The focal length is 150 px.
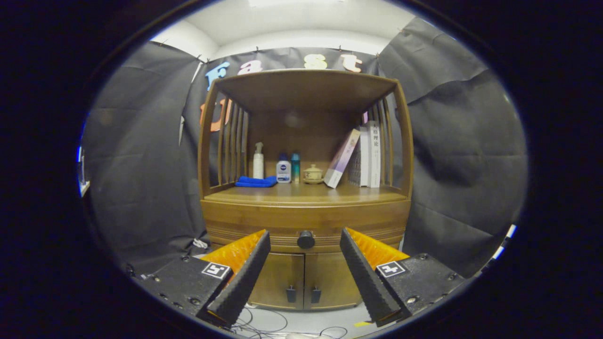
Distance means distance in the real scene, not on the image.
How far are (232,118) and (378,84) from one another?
52.7 centimetres

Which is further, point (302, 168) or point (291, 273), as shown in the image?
point (302, 168)

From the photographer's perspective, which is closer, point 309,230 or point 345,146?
point 309,230

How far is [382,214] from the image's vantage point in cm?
31.4

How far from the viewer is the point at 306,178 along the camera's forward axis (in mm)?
598

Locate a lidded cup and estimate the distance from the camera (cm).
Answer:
(313,173), 58.8 cm

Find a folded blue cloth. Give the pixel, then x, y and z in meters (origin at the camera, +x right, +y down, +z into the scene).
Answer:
(256,181), at (-0.175, 0.038, 0.521)

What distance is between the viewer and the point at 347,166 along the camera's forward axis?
0.664 metres

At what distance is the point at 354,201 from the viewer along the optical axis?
1.076ft

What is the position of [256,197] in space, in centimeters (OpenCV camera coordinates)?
(-12.5, 7.4, 36.5)

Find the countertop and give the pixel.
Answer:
(329,194)

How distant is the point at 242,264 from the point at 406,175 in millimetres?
401

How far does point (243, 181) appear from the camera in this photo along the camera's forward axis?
1.709 ft

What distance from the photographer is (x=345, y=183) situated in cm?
60.3

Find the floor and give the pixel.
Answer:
(264, 325)

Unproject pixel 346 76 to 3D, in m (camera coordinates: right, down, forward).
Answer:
(0.116, -0.311, 0.331)

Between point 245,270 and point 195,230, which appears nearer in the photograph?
point 245,270

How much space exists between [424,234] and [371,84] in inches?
38.36

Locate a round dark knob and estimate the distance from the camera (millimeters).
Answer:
[305,239], 273 millimeters

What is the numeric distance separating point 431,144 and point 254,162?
986mm

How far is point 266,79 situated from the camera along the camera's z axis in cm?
35.0

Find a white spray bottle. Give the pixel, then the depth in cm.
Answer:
(258, 161), 61.2 cm

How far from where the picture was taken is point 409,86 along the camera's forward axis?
70.2cm
